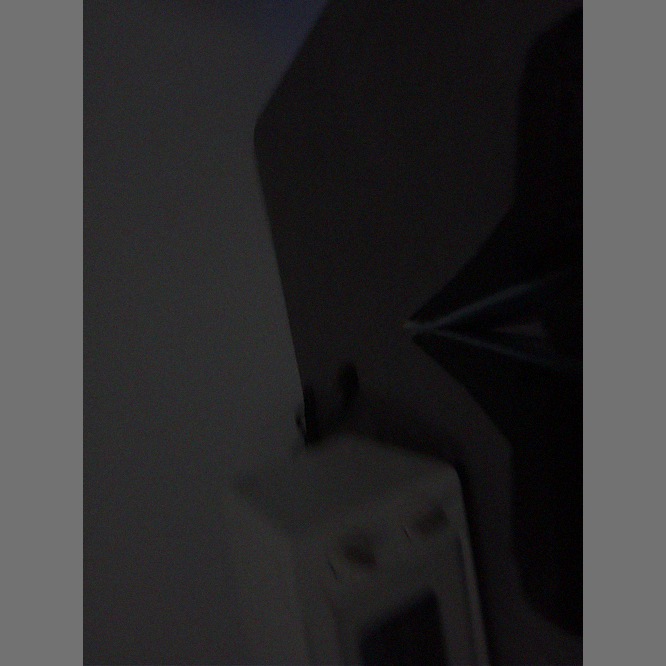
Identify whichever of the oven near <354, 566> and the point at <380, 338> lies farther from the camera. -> From the camera's viewpoint, the farther of the oven near <354, 566> and the point at <380, 338> is the point at <380, 338>.
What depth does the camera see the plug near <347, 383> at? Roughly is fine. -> In camera coordinates, the plug near <347, 383> has a depth of 634 mm.
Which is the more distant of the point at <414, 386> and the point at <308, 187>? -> Between the point at <414, 386> and the point at <308, 187>, the object deeper in the scene is the point at <308, 187>.
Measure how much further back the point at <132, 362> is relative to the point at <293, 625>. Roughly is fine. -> With the point at <293, 625> set to zero depth, the point at <132, 362> sits at 318 mm.
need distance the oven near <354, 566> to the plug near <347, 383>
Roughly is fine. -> A string stretched from the oven near <354, 566> to the plug near <347, 383> would measure 284 mm.
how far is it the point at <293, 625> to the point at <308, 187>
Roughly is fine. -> From the point at <293, 625> to the point at <308, 187> it is 527 mm.
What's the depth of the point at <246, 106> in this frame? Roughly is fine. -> In camera coordinates, the point at <246, 106> has a depth of 810 mm.
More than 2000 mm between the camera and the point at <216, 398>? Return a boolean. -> False
